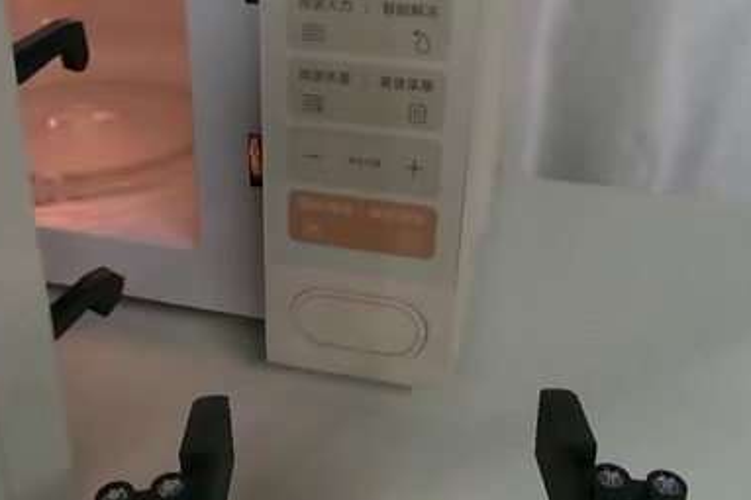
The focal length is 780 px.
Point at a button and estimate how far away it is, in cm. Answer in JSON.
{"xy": [357, 324], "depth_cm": 31.9}
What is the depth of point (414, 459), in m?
0.309
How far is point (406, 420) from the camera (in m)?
0.328
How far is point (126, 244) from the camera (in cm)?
36.8
